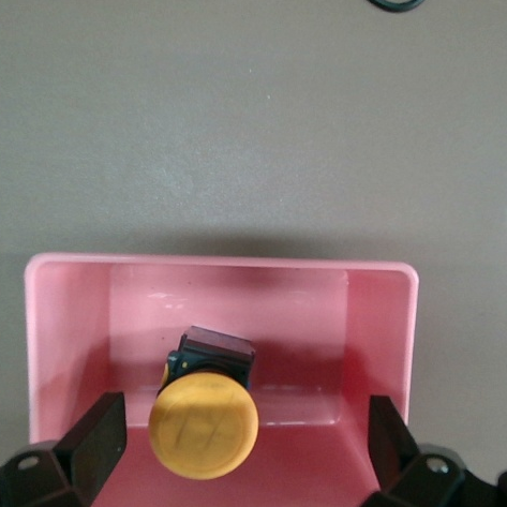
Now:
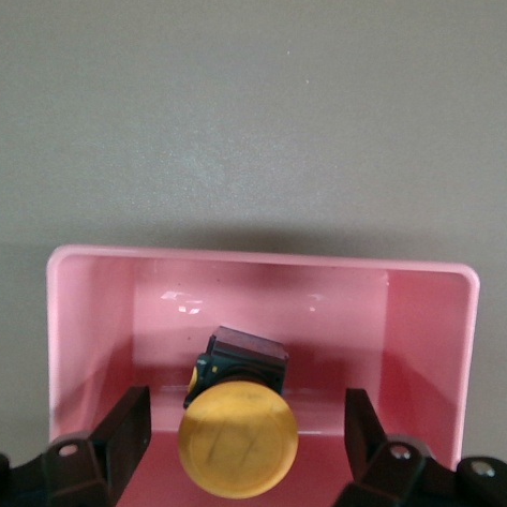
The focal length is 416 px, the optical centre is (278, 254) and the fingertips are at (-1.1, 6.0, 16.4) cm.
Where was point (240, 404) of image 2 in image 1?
[203, 392]
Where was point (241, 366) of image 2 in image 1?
[209, 360]
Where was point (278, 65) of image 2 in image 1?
[240, 82]
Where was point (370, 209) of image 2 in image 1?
[329, 214]
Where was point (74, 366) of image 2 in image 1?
[52, 367]
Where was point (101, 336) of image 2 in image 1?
[78, 338]
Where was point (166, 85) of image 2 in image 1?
[136, 101]
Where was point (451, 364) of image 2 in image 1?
[398, 355]
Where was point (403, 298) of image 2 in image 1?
[360, 296]
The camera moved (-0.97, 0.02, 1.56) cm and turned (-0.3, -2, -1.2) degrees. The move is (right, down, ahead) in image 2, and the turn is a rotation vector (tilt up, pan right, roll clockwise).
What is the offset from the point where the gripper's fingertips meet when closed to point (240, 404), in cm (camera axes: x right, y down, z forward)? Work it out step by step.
Same point in image 1: (203, 392)
Lens distortion: small
Corrected for the turn = (203, 392) rotated by (0.3, 2, 1.2) degrees = (215, 387)
Disparity in x = 215 - 240 = -25 px
Pixels from centre = 215 - 278 = -63 px
Depth = (focal length * move right - pixels from centre * move ahead) / disparity = (416 * (-0.97) - (-63) * 1.56) / (-25) = (-403.52 - (-98.28)) / (-25) = -305.24 / (-25) = 12.2 cm
Right of the camera = (x - centre x) * depth / focal length = (240 - 278) * 12.2 / 416 = -1.1 cm
Down from the camera = (y - centre y) * depth / focal length = (404 - 254) * 12.2 / 416 = 4.4 cm
Offset = (right, down, depth) - fingertips = (-1.1, 4.4, 12.2) - (-1.1, 6.0, 16.4) = (0.0, -1.6, -4.2) cm
Would closing now pinch that exact spot? no
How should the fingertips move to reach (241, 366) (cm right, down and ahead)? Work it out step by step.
Same point in image 1: (209, 360)
Lens distortion: small
Corrected for the turn = (209, 360) rotated by (0.3, 2, 1.2) degrees = (222, 356)
Disparity in x = 222 - 241 = -19 px
Pixels from centre = 222 - 278 = -56 px
Depth = (focal length * move right - pixels from centre * move ahead) / disparity = (416 * (-0.97) - (-56) * 1.56) / (-19) = (-403.52 - (-87.36)) / (-19) = -316.16 / (-19) = 16.6 cm
Right of the camera = (x - centre x) * depth / focal length = (241 - 278) * 16.6 / 416 = -1.5 cm
Down from the camera = (y - centre y) * depth / focal length = (366 - 254) * 16.6 / 416 = 4.5 cm
Offset = (right, down, depth) - fingertips = (-1.5, 4.5, 16.6) - (-1.1, 6.0, 16.4) = (-0.4, -1.5, 0.2) cm
Would closing now pinch that exact spot? maybe
